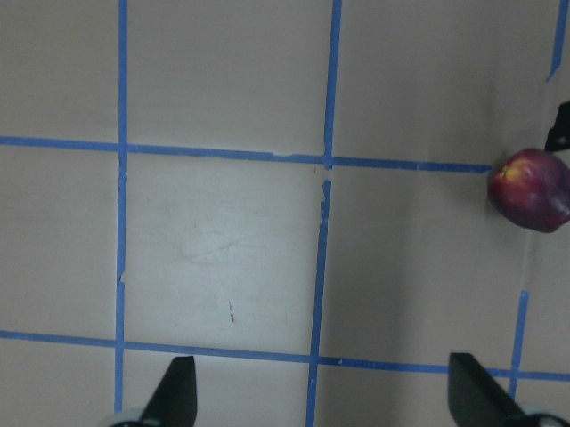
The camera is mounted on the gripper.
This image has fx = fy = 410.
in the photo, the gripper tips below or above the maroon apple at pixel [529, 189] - below
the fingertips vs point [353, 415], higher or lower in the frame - higher
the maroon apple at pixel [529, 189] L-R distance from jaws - 23 cm right
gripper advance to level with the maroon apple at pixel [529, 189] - 27 cm
